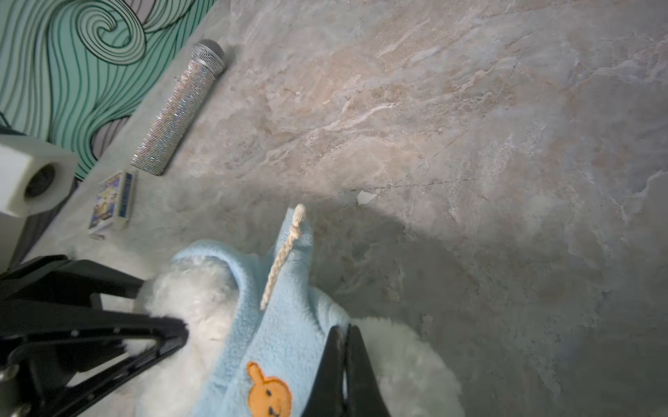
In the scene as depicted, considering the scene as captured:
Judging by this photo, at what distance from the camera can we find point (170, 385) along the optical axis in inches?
5.08

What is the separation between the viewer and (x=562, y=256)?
17.1 centimetres

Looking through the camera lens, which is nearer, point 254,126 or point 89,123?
point 254,126

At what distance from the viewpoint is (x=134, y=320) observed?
129mm

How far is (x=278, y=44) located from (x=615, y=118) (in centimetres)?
43.0

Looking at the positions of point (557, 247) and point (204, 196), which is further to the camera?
point (204, 196)

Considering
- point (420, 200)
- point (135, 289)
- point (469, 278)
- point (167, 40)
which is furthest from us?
point (167, 40)

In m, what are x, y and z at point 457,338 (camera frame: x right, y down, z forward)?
(0.085, 0.094, 0.176)

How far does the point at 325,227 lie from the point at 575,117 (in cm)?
24.0

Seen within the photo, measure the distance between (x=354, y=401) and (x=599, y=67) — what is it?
0.313 m

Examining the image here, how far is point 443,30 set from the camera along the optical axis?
0.283 m

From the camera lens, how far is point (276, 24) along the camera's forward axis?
0.418 meters

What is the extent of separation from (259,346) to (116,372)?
0.090 meters

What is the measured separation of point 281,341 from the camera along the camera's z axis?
11.0cm

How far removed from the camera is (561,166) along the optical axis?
191 mm

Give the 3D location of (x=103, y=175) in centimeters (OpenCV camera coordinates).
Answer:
(-45.2, -5.2, 44.1)

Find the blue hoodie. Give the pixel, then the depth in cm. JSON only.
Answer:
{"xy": [282, 343], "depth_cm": 11.0}

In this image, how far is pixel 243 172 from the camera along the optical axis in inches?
12.46
